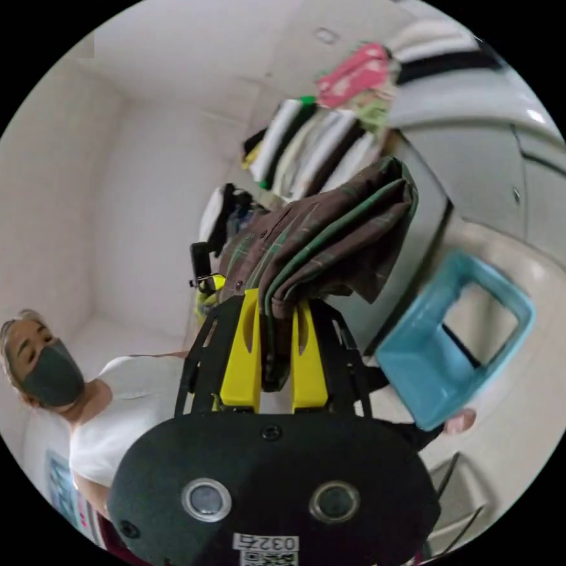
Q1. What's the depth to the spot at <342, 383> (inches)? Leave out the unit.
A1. 2.5

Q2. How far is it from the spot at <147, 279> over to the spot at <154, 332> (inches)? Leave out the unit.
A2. 35.1

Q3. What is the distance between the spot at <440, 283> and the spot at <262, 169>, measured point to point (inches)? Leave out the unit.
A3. 29.8

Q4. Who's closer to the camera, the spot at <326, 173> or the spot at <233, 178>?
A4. spot at <326, 173>

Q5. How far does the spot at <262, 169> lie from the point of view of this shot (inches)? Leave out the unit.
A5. 18.3

